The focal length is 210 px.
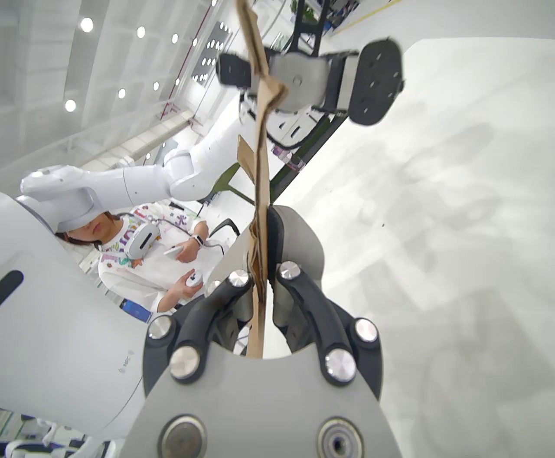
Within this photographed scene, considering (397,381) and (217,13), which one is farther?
(217,13)

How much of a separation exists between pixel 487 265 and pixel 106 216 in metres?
1.011

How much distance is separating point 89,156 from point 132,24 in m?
2.883

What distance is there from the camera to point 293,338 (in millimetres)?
83

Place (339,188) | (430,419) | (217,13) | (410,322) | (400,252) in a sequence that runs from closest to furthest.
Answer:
(430,419)
(410,322)
(400,252)
(339,188)
(217,13)

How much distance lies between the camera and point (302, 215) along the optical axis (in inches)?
19.63

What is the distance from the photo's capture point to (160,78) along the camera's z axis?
17.285 feet

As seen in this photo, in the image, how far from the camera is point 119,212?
0.840 metres

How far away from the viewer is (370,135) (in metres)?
0.416

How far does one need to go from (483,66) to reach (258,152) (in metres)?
0.382

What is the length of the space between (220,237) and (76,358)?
0.767 meters

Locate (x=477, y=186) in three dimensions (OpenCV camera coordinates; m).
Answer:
(0.213, -0.030, 0.203)

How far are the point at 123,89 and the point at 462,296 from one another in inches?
249.12

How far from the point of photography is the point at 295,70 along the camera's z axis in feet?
0.588

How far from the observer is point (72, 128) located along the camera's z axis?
12.812ft

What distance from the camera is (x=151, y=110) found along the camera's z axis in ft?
18.139

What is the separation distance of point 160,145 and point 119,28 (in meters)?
2.645

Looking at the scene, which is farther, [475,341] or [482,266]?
[482,266]

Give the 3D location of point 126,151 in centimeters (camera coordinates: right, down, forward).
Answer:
(-358.3, -157.3, 492.9)

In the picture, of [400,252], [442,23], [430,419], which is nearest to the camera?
[430,419]

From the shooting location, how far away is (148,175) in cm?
49.0

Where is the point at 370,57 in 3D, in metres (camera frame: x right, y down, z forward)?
(0.072, -0.117, 0.147)

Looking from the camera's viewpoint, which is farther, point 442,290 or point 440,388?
point 442,290
